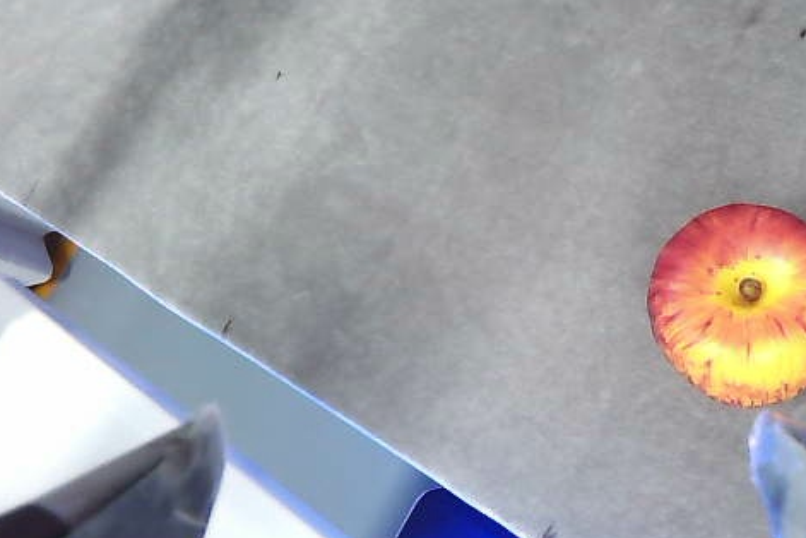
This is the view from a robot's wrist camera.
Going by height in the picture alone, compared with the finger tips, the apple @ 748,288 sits higher.
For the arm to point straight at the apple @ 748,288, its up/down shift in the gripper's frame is 2.5 centimetres down.
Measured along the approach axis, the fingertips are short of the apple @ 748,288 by 13.3 centimetres.
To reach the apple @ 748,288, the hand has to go right.
